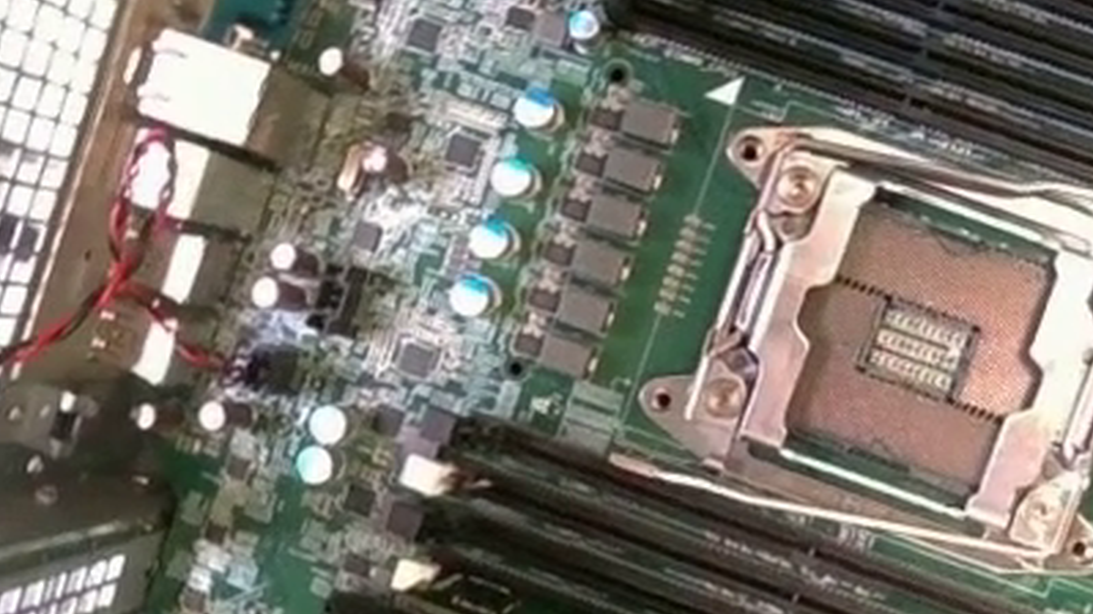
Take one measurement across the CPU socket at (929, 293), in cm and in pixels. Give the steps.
True size ≈ 7.4 cm
Opposite edges: (862, 513), (966, 173)
Apparent size = √((966 - 862)² + (513 - 173)²) = 356 px
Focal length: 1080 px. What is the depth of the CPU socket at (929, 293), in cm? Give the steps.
Distance = focal length × true size / apparent size = 1080 × 7.4 / 356 = 22.4 cm
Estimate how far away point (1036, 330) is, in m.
0.22
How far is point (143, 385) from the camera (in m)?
0.24
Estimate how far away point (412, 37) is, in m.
0.23
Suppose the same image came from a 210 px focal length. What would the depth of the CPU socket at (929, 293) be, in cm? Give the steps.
Distance = focal length × true size / apparent size = 210 × 7.4 / 356 = 4.4 cm
